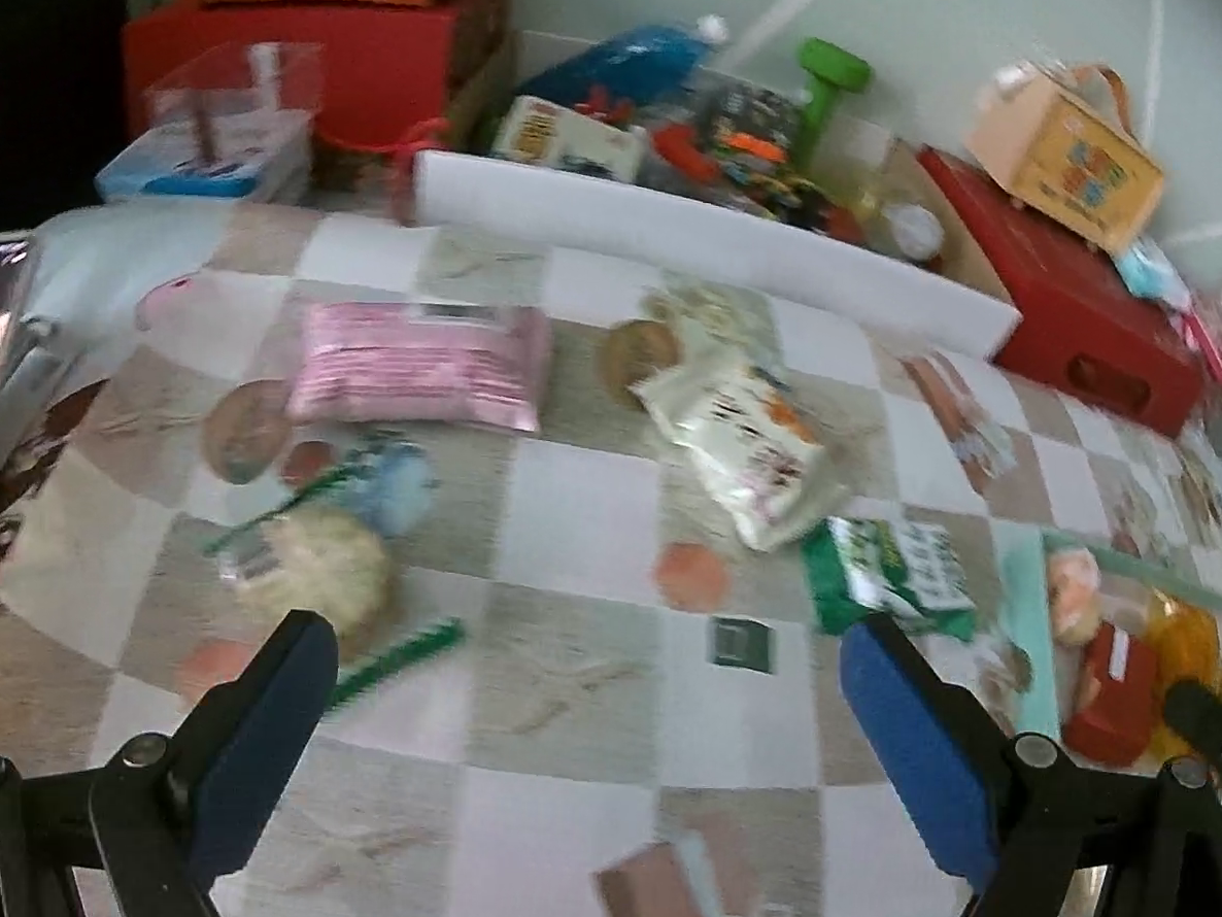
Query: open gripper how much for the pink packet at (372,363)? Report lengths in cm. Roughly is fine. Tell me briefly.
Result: Just about 5 cm.
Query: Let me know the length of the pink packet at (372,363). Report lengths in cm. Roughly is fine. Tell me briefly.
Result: It's 10 cm long.
